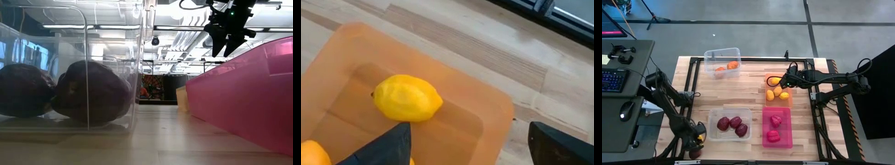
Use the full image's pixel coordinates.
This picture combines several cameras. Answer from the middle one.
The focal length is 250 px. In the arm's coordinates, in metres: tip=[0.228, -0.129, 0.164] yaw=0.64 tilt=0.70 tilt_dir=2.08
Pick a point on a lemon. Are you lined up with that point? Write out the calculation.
Lemon: pixel (406, 99)
Where the gripper would land if it went straight down: (444, 160)
Offset right in the image ≈ -0.040 m
Offset up in the image ≈ 0.053 m
Image right, in the arm's axes = (cos(yaw), sin(yaw)) = (cos(0.64), sin(0.64)) = (0.802, 0.597)
Image up, in the arm's axes = (-sin(yaw), cos(yaw)) = (-0.597, 0.802)
Move = offset right × image right + offset up × image up = -0.040 × (0.802, 0.597) + 0.053 × (-0.597, 0.802) = (-0.064, 0.019) m
Target = tip + move = (0.228, -0.129) + (-0.064, 0.019) = (0.164, -0.110) m
Length of the move = √((-0.064)² + 0.019²) = 0.067 m
Lined up (within 0.02 m)? 0.067 ≥ 0.02, so no
